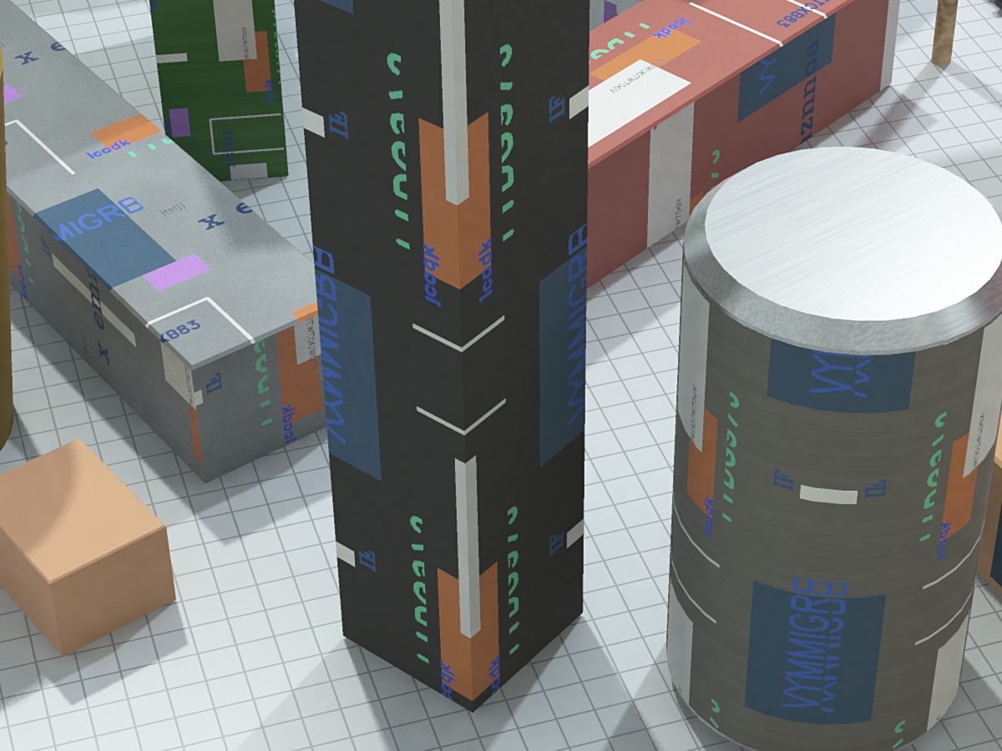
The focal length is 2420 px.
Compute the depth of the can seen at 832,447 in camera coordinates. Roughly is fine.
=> 18 inches
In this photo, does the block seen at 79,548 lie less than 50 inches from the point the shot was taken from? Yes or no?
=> Yes
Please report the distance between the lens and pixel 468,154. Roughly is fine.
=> 18 inches
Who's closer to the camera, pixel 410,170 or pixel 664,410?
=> Pixel 410,170
